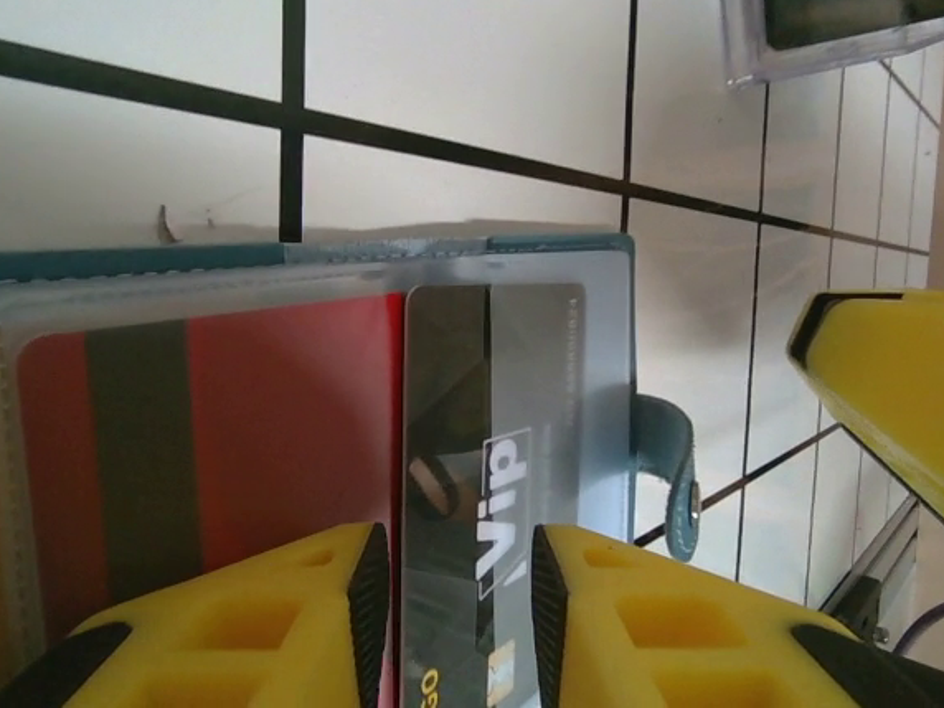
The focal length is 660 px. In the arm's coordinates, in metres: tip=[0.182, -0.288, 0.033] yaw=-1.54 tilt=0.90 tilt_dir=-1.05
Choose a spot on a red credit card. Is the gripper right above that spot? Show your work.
Red credit card: pixel (256, 411)
Where the gripper would land: (387, 524)
Gap right in the picture ≈ -0.022 m
Gap up in the picture ≈ 0.022 m
Picture right, in the arm's axes = (cos(yaw), sin(yaw)) = (cos(-1.54), sin(-1.54)) = (0.031, -1.000)
Picture up, in the arm's axes = (-sin(yaw), cos(yaw)) = (1.000, 0.031)
Move = gap right × picture right + gap up × picture up = -0.022 × (0.031, -1.000) + 0.022 × (1.000, 0.031) = (0.021, 0.023) m
Goal = tip + move = (0.182, -0.288) + (0.021, 0.023) = (0.203, -0.265) m
Distance to move = √(0.021² + 0.023²) = 0.031 m
Lined up (within 0.02 m)? 0.031 ≥ 0.02, so no
